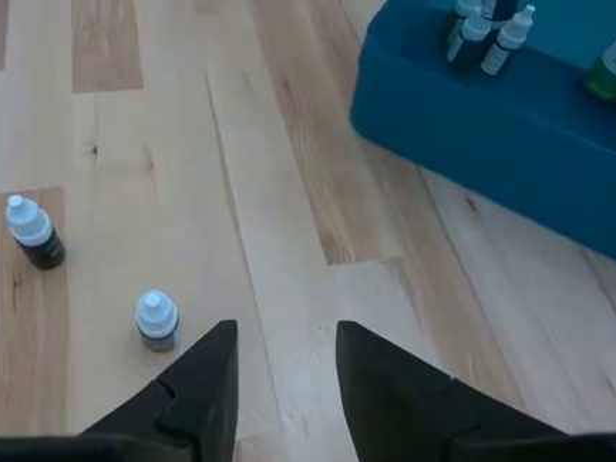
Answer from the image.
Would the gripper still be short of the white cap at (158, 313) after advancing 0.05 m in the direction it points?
Yes

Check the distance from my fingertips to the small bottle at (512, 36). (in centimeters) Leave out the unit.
31.8

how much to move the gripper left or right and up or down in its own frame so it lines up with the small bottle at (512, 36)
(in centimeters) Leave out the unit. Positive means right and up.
[17.4, 8.8]

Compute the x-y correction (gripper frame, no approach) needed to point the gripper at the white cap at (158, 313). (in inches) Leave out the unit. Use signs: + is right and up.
[-1.8, -1.3]

